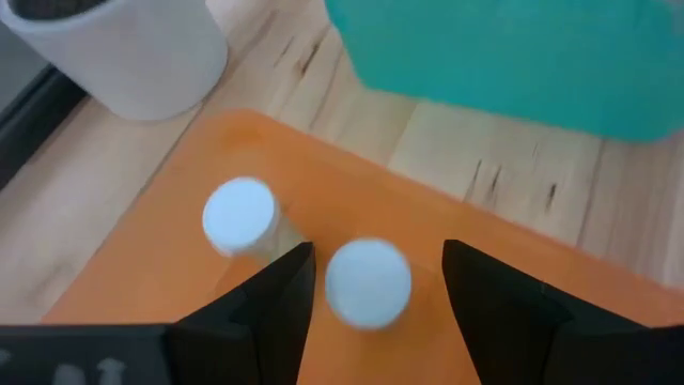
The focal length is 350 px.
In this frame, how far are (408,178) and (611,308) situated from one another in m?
0.106

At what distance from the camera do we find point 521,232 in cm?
16.4

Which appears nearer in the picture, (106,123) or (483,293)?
(483,293)

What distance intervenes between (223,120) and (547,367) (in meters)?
0.214

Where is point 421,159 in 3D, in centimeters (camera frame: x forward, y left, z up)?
(18.8, -4.1, 2.0)

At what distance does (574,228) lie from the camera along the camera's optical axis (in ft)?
0.528

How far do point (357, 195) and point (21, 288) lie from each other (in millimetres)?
199

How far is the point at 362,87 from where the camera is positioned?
0.214 m

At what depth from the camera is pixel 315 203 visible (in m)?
0.186

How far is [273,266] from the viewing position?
0.086m

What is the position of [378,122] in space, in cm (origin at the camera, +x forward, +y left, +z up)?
(20.2, -2.0, 4.3)

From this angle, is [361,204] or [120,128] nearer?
[361,204]

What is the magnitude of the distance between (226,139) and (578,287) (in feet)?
0.665

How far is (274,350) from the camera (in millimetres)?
68

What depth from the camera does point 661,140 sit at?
171 millimetres

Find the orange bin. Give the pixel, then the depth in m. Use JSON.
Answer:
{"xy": [322, 176], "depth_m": 0.193}

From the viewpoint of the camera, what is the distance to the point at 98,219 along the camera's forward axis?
0.207 m
